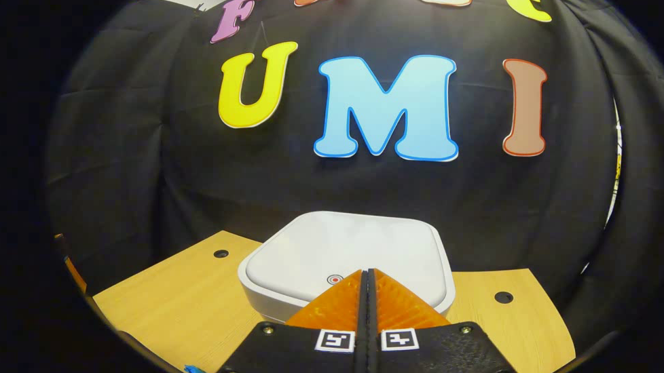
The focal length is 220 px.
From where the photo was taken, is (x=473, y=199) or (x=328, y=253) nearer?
(x=328, y=253)

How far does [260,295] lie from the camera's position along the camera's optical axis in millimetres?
143

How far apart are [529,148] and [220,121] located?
900 mm

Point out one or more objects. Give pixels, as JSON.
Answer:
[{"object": "wooden table", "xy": [182, 308]}]

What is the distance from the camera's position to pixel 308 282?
0.15m

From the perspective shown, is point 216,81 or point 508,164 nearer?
point 508,164

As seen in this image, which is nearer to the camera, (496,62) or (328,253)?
(328,253)

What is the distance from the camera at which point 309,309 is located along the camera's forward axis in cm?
9.4

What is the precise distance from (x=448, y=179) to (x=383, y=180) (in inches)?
6.13

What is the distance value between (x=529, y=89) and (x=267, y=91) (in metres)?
0.69

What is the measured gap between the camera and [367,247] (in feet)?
0.69

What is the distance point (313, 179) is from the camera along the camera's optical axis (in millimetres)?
560

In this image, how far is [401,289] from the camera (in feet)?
0.36

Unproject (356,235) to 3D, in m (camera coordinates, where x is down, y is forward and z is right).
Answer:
(0.064, 0.241, 0.027)

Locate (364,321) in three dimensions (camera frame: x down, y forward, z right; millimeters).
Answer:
(70, 81, 12)

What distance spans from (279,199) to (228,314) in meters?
0.39

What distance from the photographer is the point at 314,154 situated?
538mm

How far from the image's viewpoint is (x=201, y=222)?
0.81m
